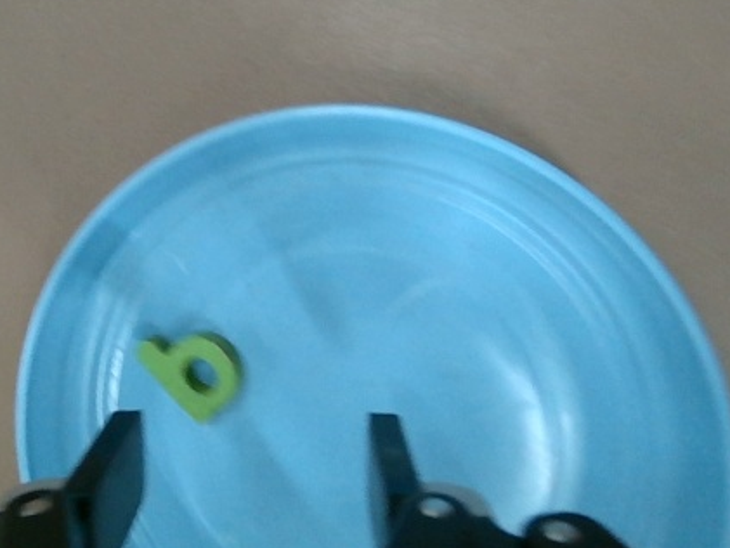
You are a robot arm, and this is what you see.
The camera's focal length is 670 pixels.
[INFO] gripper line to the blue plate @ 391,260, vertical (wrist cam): up by 46 mm
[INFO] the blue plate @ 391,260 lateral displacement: right by 39 mm
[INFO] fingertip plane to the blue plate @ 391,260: 40 mm
